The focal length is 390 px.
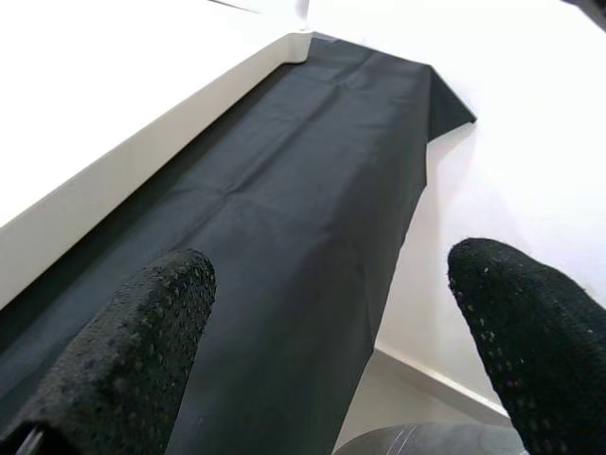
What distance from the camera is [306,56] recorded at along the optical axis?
1.620 ft

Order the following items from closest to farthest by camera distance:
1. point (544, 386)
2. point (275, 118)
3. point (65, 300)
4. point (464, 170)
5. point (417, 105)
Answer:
point (544, 386) → point (65, 300) → point (275, 118) → point (417, 105) → point (464, 170)

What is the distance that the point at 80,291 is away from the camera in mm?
197

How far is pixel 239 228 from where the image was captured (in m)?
0.253

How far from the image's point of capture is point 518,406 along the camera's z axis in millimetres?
74

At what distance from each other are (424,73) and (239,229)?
416 mm

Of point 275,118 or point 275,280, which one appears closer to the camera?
point 275,280

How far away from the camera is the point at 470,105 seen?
1.873 ft

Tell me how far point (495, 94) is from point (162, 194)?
49.2cm

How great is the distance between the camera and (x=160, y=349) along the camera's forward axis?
69 mm

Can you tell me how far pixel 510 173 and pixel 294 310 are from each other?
508 mm

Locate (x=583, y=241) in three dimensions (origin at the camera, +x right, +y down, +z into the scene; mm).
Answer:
(429, 24, 607)

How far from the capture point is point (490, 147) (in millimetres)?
589

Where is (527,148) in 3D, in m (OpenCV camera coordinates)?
(0.321, -0.114, 0.569)

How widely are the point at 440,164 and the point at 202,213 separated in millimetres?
481

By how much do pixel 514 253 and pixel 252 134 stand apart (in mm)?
288

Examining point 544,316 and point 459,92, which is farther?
point 459,92

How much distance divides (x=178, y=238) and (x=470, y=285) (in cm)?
18.7

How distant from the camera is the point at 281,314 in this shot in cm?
22.0

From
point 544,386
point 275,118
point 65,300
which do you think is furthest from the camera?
point 275,118

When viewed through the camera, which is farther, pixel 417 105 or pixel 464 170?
pixel 464 170

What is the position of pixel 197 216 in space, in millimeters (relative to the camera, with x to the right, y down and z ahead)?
(-73, -6, 254)

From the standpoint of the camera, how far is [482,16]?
0.507 m
